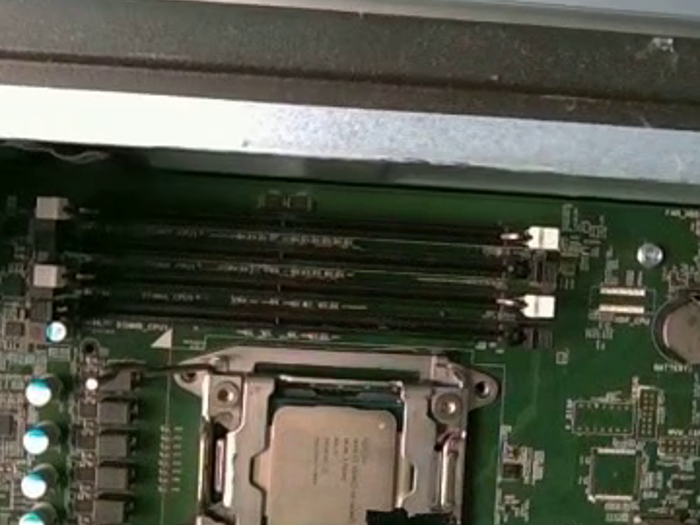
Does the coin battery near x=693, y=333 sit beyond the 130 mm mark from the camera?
Yep

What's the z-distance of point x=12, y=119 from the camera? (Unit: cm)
9.6 cm

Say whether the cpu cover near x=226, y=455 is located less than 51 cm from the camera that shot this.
Yep

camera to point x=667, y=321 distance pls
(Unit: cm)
24.4 cm

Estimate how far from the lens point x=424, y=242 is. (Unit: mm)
245 mm

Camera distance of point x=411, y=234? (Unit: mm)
245 mm

